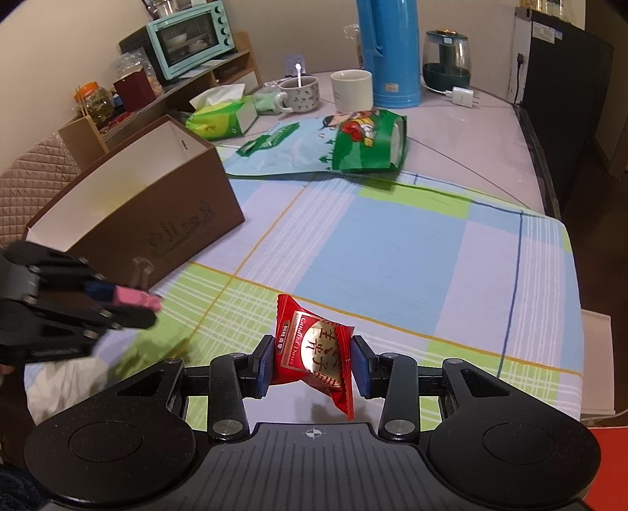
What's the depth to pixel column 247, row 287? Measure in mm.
320 mm

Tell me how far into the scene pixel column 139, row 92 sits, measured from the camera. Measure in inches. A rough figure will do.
30 in

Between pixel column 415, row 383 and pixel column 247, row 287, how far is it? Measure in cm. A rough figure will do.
26 cm

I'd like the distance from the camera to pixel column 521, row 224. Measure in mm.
310 mm

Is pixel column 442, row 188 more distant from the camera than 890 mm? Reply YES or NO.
NO

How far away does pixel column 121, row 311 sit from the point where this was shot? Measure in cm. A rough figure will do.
18 cm

